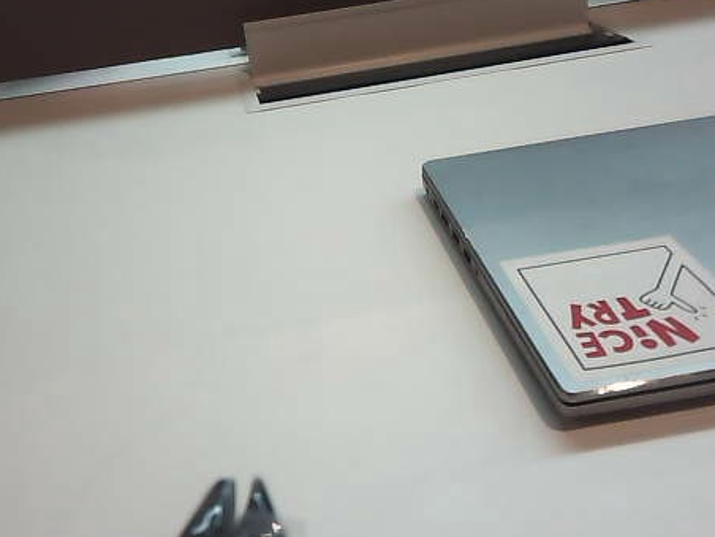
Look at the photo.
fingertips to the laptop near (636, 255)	320 millimetres.
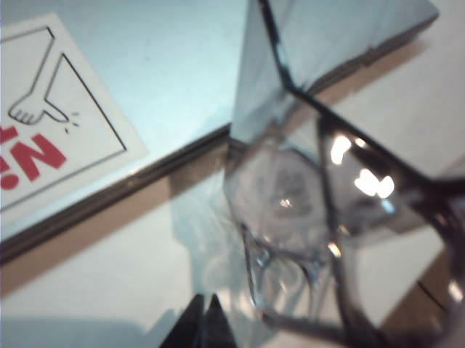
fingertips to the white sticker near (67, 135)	94 millimetres.
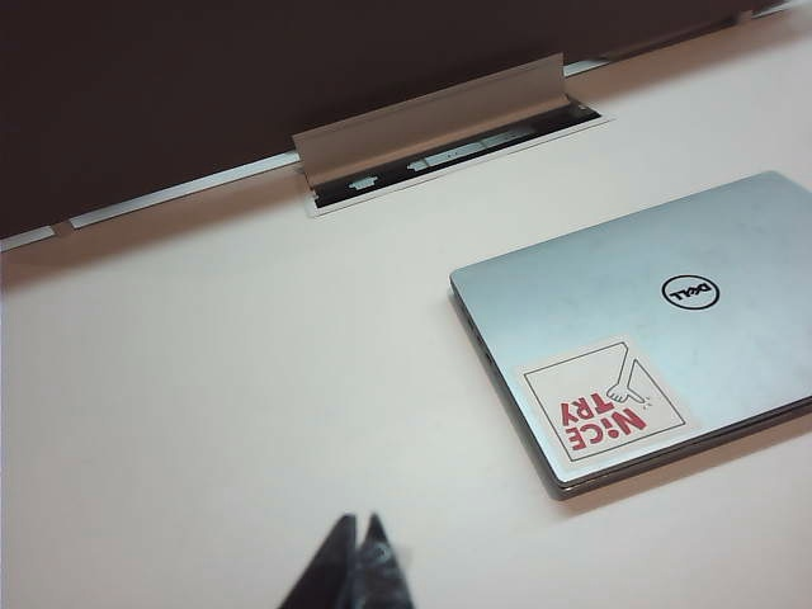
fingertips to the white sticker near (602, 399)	321 millimetres.
